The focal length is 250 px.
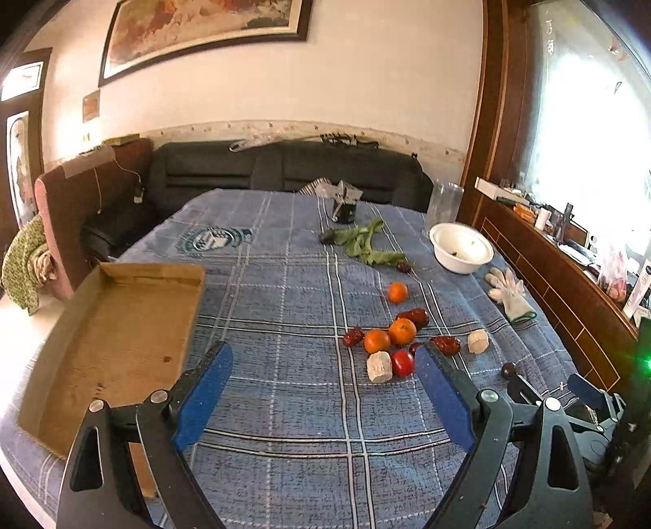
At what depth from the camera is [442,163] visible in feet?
4.690

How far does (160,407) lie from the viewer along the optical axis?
0.060 m

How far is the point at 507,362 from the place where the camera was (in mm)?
261

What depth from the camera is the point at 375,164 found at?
1.300 metres

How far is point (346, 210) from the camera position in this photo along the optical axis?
575 millimetres

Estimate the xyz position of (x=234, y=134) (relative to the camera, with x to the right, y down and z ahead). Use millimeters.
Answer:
(-593, -930, 1401)

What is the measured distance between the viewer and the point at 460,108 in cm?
121.9

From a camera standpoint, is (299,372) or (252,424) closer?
(252,424)

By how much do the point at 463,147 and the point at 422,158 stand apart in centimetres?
34.0

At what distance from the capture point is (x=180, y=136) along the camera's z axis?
4.539 ft

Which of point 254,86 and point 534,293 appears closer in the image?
point 534,293

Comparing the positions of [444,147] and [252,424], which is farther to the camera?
[444,147]

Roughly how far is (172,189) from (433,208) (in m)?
1.477

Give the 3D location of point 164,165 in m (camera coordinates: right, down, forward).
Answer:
(-1.039, -0.704, 1.275)

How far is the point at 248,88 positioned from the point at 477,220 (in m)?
1.581

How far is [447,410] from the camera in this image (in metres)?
0.074

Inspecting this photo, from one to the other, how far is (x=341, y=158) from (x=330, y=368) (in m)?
1.278

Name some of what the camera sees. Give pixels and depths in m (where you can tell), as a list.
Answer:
- red tomato (403,363): 0.251 m
- white bowl (461,254)
- shallow cardboard tray (122,334): 0.238 m
- blue checked tablecloth (285,366): 0.258 m
- white glove (509,290): 0.392 m
